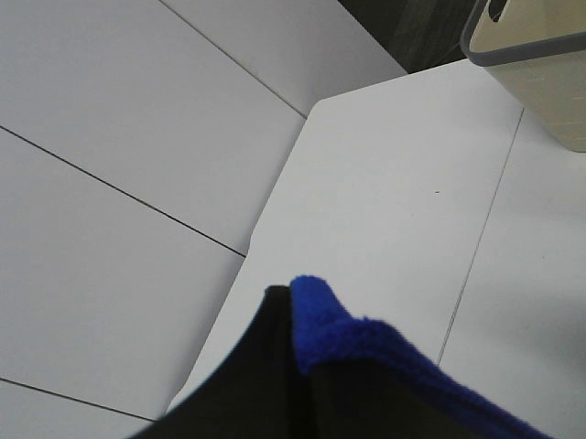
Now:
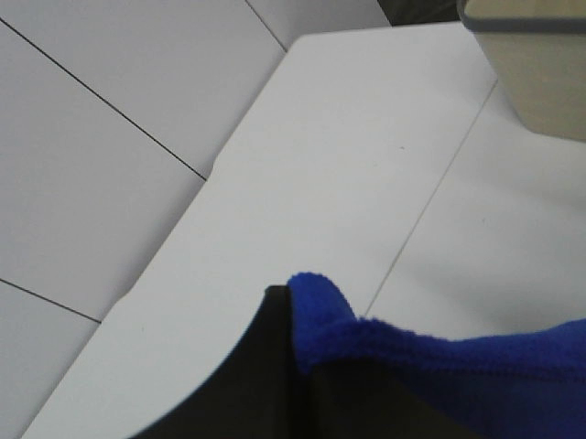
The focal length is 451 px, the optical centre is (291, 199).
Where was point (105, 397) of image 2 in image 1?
out of view
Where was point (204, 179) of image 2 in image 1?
[243, 256]
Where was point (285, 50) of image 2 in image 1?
[304, 117]
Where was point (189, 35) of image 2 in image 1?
[210, 121]
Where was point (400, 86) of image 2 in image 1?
[423, 131]
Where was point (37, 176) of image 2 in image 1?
[83, 282]
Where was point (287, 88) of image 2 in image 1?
[311, 152]
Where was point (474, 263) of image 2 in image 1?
[544, 310]
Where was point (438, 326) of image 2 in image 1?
[517, 389]
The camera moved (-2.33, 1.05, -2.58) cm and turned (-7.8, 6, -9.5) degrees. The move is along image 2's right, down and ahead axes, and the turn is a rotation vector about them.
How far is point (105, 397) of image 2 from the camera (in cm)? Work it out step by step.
In image 1: out of view, so can't triangulate
Depth by eye ≈ 87.9 cm
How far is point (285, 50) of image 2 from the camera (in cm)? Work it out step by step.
In image 1: (304, 117)
Lens distortion: small
With the camera's turn undone = (304, 117) rotated by (7.8, -6, 9.5) degrees = (276, 51)
Disparity in x = 276 - 285 = -9 px, too small to triangulate
Depth by eye ≈ 122.0 cm
